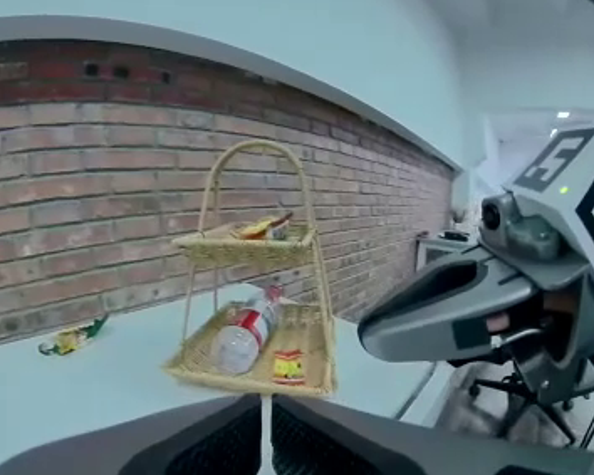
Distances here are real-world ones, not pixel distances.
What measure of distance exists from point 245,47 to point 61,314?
80.5 centimetres

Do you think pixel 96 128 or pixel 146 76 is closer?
pixel 96 128

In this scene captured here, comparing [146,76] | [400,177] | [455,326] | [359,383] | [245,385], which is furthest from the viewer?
[400,177]

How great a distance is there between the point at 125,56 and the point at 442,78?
88.32 inches

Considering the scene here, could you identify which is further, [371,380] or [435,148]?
[435,148]

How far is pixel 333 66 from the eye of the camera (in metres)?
0.84

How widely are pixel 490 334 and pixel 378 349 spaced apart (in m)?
0.06

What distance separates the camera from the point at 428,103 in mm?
1564

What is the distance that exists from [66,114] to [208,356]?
0.60 meters

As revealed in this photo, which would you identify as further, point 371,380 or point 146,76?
point 146,76

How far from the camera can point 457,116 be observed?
2.16 metres

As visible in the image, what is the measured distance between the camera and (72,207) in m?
0.44

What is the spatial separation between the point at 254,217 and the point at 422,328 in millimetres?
730

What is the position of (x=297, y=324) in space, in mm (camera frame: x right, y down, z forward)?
(4, 167, 467)

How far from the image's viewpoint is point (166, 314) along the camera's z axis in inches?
21.69

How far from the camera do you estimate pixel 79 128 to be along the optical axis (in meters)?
0.44

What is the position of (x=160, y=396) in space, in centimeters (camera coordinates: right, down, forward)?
(-18.9, 22.2, 28.1)

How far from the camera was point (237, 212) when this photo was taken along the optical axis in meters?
0.77

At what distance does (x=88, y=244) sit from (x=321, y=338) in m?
0.55

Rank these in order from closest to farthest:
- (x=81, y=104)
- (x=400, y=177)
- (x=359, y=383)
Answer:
1. (x=359, y=383)
2. (x=81, y=104)
3. (x=400, y=177)

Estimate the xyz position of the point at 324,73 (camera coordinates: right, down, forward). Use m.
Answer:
(0.103, -0.565, 0.813)

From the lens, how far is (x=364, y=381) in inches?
13.35

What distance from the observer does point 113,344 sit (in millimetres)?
393
